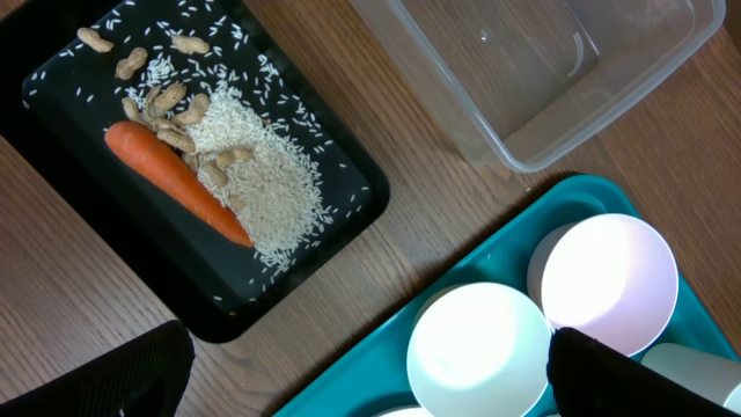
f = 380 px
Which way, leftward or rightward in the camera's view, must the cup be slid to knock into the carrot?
leftward
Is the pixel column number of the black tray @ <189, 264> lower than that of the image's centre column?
yes
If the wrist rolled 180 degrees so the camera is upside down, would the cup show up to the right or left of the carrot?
left
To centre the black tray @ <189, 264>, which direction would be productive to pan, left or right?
left
